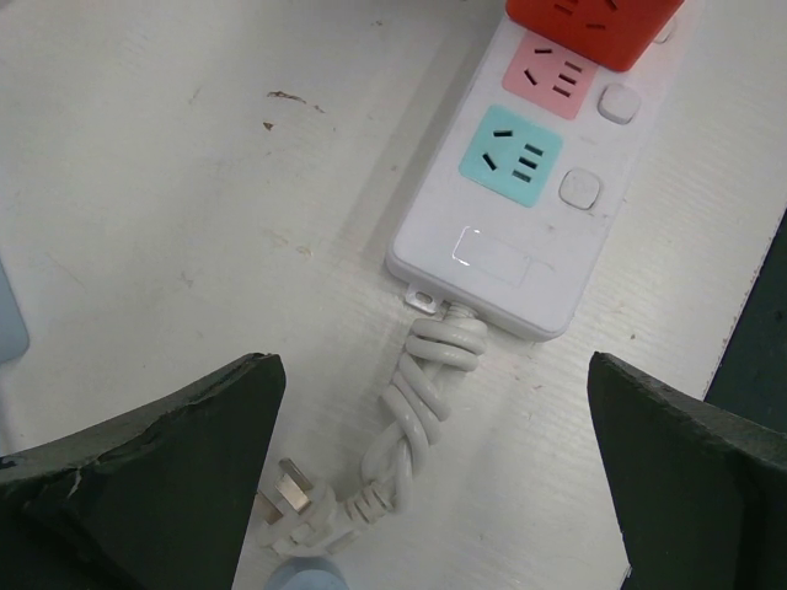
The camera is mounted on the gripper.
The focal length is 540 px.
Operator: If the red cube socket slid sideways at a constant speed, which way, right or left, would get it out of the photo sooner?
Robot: right
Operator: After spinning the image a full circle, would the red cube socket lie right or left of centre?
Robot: right
